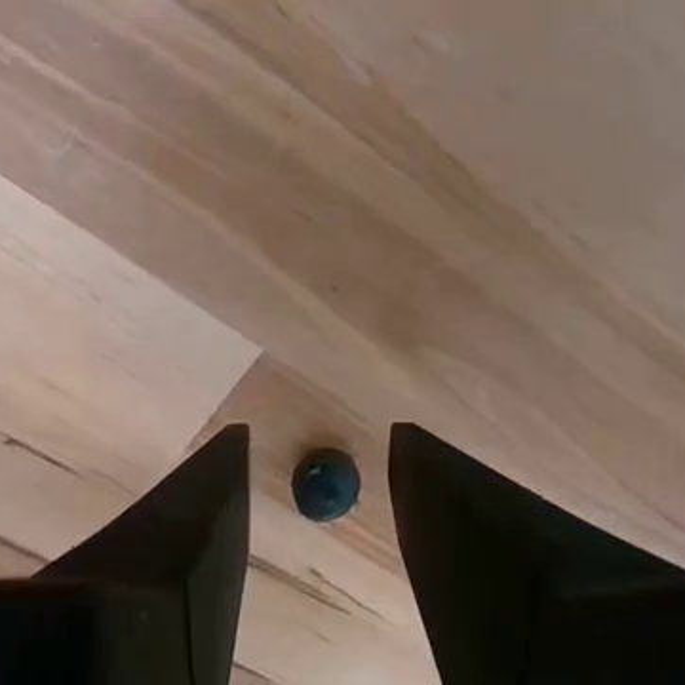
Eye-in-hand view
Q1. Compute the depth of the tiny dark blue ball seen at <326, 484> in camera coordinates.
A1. about 13 cm

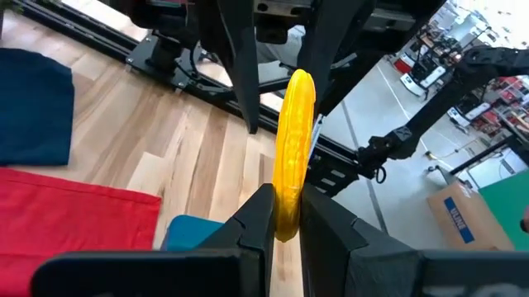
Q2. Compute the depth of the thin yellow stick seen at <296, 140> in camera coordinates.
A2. about 10 cm

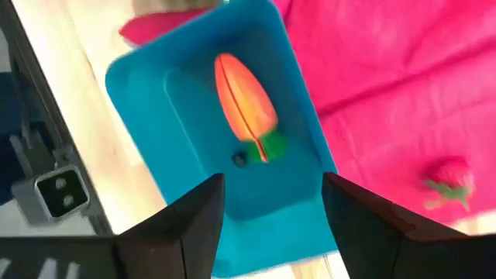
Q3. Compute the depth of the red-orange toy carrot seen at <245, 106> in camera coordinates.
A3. about 19 cm

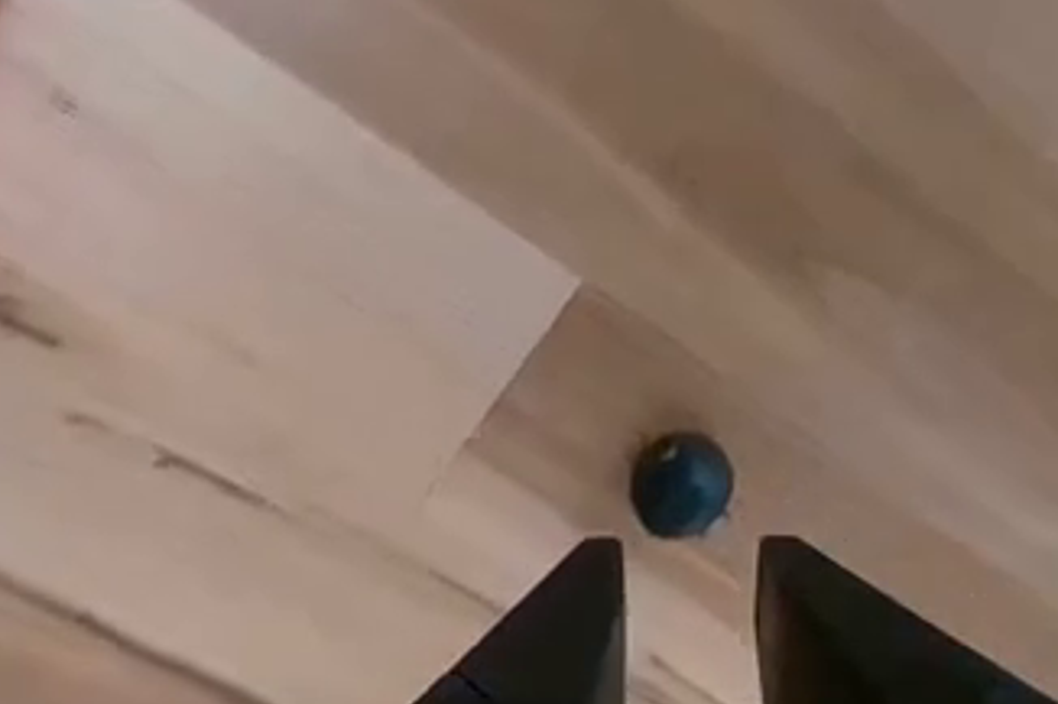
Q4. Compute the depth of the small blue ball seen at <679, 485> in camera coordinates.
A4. about 15 cm

